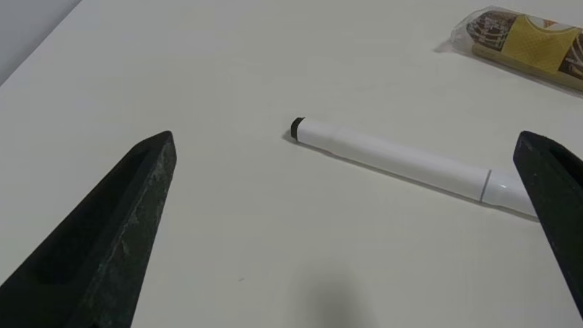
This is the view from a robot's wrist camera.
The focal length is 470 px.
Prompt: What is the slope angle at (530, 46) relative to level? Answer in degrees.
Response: 69

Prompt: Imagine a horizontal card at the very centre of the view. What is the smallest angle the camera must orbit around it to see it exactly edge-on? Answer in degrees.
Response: 41

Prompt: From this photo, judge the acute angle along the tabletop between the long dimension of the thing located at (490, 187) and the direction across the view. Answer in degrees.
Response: 27

